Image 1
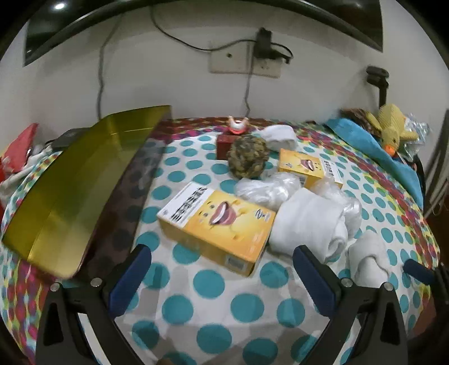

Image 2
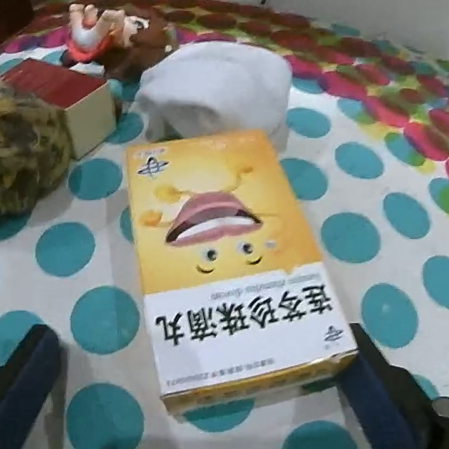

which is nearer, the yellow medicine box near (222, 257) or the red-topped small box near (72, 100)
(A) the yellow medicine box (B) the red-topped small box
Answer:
A
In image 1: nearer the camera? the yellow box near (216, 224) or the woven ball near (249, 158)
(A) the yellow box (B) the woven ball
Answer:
A
